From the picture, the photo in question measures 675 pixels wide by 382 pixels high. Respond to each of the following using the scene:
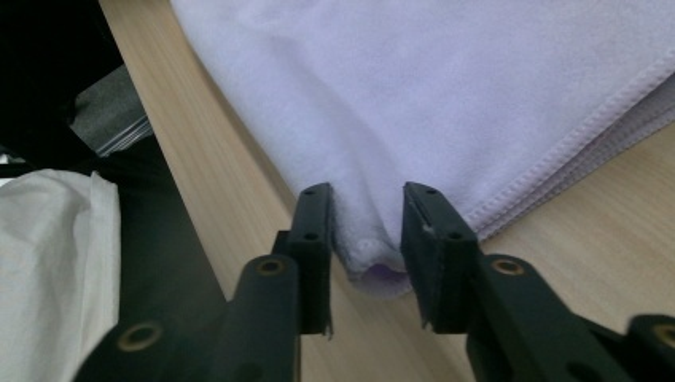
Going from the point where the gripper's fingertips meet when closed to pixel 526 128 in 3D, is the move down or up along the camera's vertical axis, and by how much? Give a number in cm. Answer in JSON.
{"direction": "up", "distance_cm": 3.1}

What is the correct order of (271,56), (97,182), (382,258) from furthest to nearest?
(97,182), (271,56), (382,258)

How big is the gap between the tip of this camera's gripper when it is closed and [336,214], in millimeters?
9

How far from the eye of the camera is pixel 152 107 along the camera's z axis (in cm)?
23.4

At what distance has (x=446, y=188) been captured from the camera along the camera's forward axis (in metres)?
0.13

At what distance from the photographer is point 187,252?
24.1 centimetres

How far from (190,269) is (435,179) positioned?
6.99 inches

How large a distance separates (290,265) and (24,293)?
8.86 inches

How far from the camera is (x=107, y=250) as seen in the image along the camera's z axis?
0.24 m

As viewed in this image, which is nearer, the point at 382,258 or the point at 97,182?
the point at 382,258

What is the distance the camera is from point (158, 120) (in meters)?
0.23

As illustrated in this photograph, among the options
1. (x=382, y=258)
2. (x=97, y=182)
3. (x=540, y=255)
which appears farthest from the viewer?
(x=97, y=182)

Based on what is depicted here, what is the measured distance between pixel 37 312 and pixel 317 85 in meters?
0.21

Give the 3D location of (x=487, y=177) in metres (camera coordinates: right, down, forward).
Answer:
(0.056, -0.005, 0.128)

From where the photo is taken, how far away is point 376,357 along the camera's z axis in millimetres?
127

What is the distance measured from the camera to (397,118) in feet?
0.54

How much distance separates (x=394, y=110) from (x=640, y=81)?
9.1 cm

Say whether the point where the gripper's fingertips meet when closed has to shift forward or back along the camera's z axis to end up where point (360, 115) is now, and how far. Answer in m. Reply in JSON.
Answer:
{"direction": "forward", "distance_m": 0.058}

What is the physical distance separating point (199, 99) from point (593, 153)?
214 mm

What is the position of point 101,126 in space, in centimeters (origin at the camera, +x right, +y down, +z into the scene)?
(-99.0, -26.9, 144.2)

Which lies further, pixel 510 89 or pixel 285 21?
pixel 285 21

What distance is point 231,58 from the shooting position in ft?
0.63

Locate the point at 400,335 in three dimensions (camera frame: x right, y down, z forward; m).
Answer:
(0.024, 0.054, 0.128)

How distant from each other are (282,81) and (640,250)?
0.533ft

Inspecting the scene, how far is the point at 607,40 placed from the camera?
0.470 ft

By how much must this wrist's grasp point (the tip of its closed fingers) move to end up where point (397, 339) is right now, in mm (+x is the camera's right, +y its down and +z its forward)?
(13, 49, 15)

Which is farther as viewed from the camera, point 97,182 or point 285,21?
point 97,182
